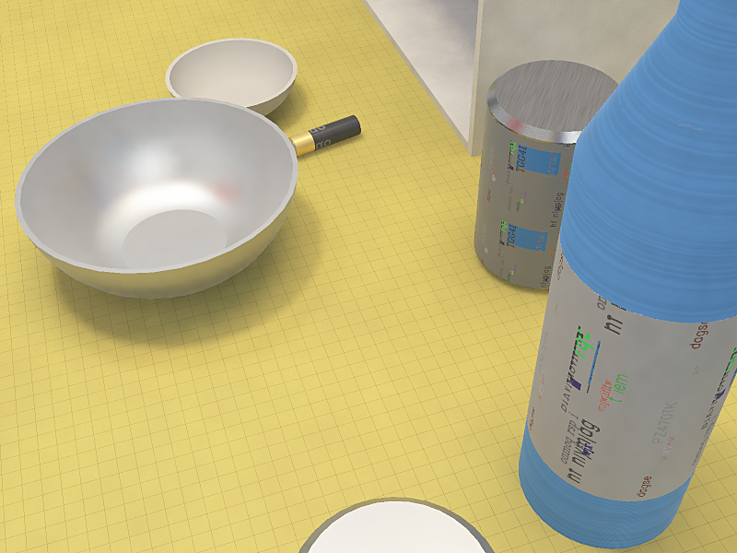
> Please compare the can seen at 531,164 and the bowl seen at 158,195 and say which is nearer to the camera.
the can
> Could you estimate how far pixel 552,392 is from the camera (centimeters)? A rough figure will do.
36 cm
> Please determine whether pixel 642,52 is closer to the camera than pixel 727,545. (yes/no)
no
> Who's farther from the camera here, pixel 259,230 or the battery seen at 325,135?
the battery seen at 325,135
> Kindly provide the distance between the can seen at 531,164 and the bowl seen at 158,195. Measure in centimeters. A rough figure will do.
25 cm
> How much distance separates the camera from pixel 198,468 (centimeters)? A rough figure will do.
43 cm
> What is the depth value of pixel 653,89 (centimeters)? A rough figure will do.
27 cm
